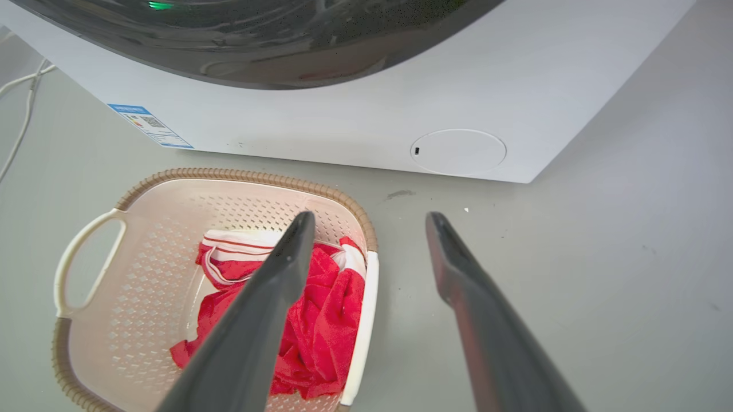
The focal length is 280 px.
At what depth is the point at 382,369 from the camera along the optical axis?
1.148 feet

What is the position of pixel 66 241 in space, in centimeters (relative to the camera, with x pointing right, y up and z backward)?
(-53.2, -6.9, -48.0)

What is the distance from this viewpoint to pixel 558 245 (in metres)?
0.39

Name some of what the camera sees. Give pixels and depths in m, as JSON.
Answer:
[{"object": "round cover", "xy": [458, 151], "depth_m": 0.368}]

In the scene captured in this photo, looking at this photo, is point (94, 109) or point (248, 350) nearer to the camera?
point (248, 350)

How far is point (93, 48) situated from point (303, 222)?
14.98 inches

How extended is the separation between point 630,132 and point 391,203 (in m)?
0.42

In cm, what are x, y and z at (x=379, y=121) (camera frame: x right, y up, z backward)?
(1.9, 9.9, -34.2)

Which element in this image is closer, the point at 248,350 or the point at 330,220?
the point at 248,350

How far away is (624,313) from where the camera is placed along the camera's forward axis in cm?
35.0

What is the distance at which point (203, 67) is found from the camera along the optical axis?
24.2 cm

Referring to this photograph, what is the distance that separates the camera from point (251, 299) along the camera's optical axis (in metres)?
0.08

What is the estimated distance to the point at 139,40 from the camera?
9.10 inches

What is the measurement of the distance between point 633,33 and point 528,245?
0.28m

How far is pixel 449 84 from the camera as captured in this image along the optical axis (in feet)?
0.88

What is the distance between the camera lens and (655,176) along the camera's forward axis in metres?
0.42

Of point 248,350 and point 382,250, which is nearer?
point 248,350

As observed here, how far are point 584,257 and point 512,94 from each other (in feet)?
0.88
